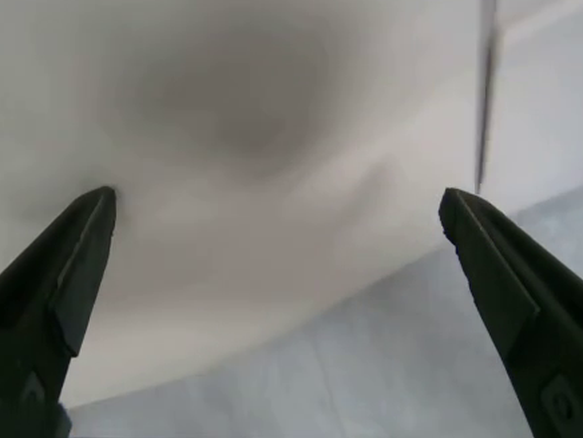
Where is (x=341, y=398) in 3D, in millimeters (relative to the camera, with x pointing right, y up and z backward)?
(75, -274, -685)

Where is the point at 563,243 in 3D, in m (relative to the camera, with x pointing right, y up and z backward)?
(0.353, -0.031, -0.608)

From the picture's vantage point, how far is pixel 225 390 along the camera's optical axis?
2.502ft

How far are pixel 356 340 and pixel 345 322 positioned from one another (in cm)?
3.2

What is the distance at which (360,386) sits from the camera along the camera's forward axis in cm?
67.7

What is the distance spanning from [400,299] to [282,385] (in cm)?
23.8

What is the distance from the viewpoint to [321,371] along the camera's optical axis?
0.70 meters

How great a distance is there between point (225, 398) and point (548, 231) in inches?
22.15

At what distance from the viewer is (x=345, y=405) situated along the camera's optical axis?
0.68 meters

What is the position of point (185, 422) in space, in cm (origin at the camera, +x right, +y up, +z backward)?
(-19.3, -36.8, -78.3)

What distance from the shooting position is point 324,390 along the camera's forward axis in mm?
697

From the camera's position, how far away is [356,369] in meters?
0.68

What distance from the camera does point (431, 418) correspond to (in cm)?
63.2

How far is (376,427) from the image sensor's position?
65.8 cm

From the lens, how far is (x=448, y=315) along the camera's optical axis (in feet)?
2.11

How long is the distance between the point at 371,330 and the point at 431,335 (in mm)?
85
